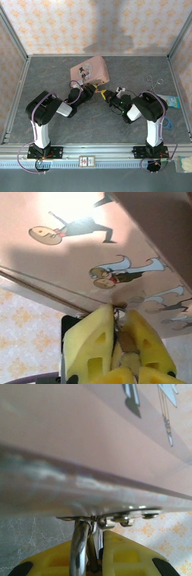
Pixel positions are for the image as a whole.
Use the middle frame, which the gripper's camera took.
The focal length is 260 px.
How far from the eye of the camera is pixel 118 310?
0.486 ft

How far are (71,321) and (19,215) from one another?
0.15 metres

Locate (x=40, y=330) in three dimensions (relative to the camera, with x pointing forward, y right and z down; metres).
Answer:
(0.767, -0.154, 0.122)

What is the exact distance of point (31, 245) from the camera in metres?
0.10

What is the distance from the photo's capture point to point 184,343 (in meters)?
0.41

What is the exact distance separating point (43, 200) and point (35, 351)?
2.343ft

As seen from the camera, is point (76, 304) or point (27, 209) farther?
point (76, 304)

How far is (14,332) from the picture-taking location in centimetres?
77.5

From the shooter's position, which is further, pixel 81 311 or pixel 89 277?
pixel 81 311

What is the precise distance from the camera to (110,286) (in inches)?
5.20

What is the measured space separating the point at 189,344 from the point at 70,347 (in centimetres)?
29.2

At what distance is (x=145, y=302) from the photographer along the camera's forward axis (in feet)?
0.49

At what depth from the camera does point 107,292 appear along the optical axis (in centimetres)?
13.8

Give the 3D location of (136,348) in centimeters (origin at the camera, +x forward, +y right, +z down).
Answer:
(12.6, 2.0, 3.0)

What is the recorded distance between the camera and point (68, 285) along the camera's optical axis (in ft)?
0.43

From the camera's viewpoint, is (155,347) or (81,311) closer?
(155,347)

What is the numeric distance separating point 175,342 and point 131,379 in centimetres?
44.9
